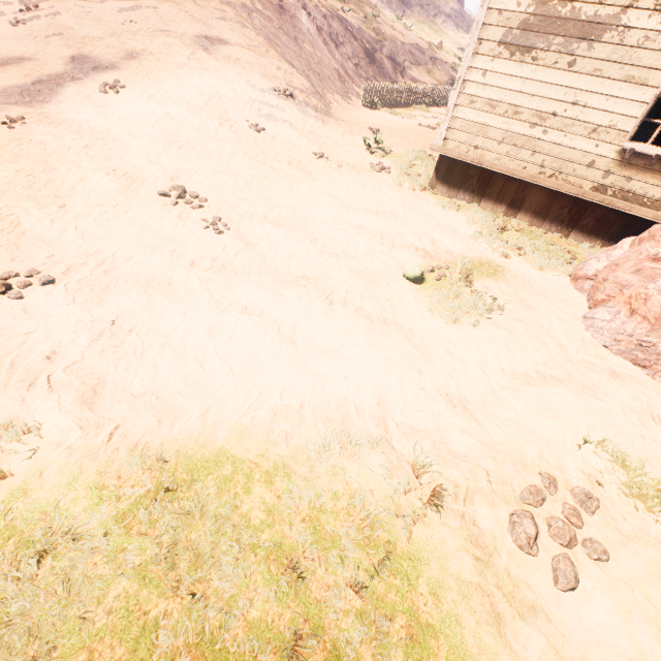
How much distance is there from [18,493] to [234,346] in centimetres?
194

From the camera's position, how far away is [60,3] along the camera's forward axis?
11.1 meters

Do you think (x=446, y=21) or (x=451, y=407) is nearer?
(x=451, y=407)

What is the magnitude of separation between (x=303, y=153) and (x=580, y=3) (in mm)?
6063

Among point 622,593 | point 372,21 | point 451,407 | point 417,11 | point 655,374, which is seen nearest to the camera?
point 622,593

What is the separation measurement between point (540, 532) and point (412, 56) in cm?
3483

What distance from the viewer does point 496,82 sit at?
6543mm

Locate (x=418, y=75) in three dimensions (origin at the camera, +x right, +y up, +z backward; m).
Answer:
(6.96, 20.08, -26.06)

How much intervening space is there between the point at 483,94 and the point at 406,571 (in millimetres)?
8293

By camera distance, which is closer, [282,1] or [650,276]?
[650,276]

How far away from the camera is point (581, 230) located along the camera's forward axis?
698 centimetres

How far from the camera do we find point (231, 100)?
9.34 meters

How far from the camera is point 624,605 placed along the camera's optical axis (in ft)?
7.50

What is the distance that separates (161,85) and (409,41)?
28305mm

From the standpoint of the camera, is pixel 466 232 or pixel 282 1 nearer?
pixel 466 232

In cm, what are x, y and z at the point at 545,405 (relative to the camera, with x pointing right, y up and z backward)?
(235, -82, -360)

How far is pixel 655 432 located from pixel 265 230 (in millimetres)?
5729

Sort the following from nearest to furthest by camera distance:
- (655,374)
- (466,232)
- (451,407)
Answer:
(451,407) → (655,374) → (466,232)

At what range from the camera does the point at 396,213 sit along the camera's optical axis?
7.05 m

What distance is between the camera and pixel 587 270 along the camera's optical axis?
18.3 ft

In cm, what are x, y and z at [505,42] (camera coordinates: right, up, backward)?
(328, 539, -619)

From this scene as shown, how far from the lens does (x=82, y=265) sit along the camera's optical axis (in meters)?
4.11

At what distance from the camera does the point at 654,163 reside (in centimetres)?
581
